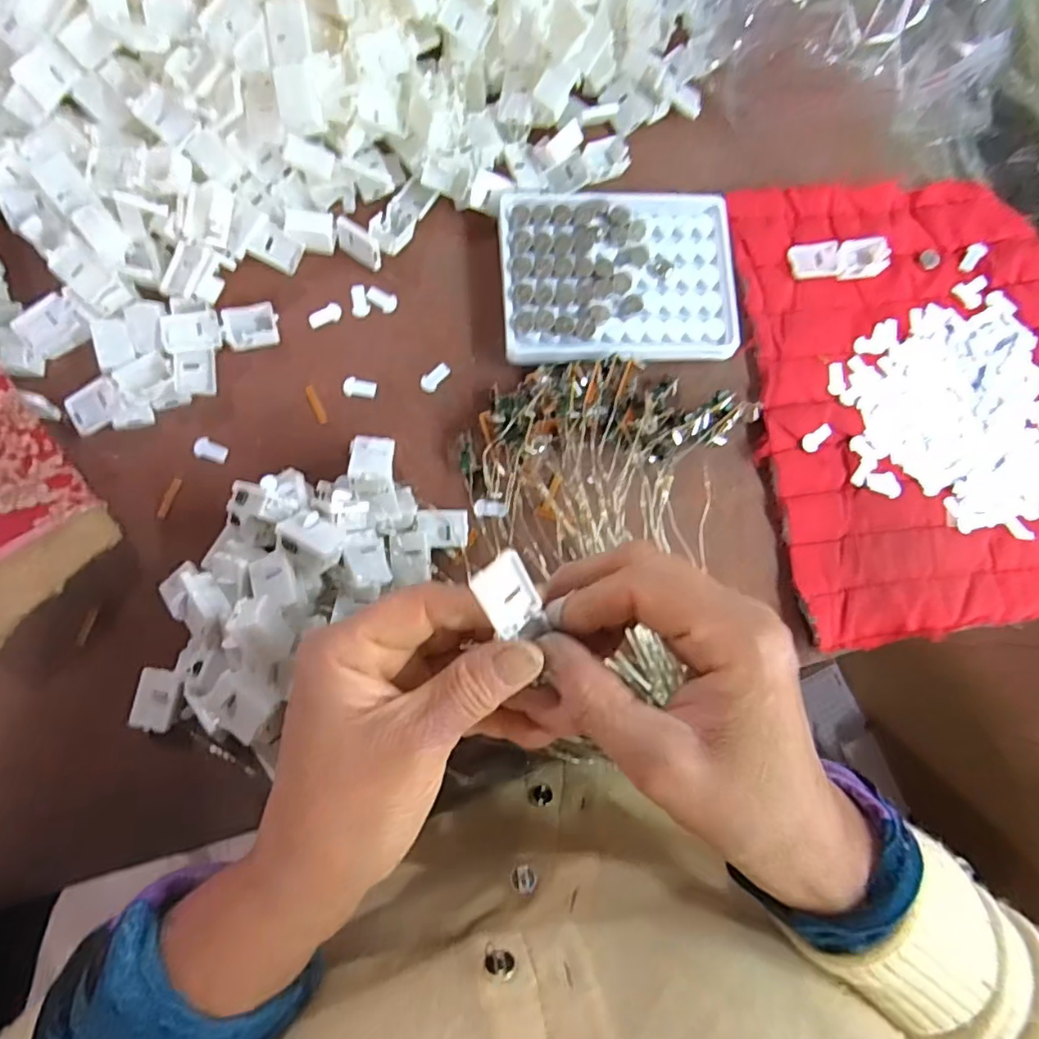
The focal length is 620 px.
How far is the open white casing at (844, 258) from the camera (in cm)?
36.5
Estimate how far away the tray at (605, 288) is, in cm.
34.8
